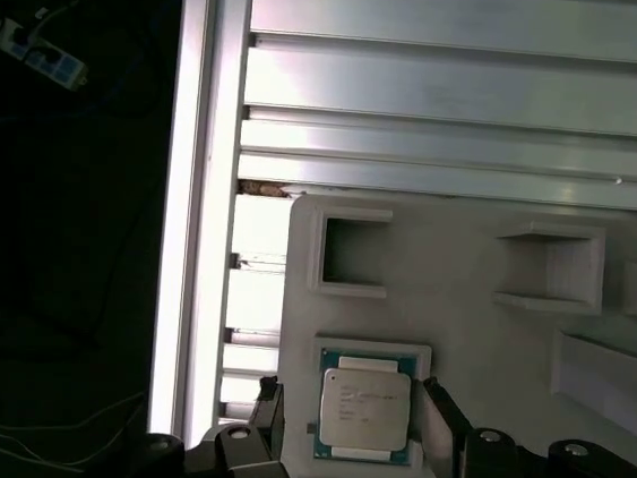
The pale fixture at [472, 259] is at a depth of 0.231 m.
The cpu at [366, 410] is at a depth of 0.214 m.
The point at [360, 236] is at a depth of 0.234 m.
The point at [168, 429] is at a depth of 0.235 m.
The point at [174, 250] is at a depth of 0.239 m.
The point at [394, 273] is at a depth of 0.232 m.
